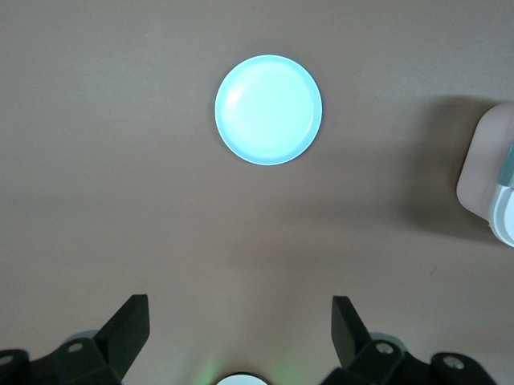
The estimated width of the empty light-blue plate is 18.6 centimeters.
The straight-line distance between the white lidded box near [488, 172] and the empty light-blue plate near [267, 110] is 36.8 centimeters.
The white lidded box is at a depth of 48.3 centimeters.
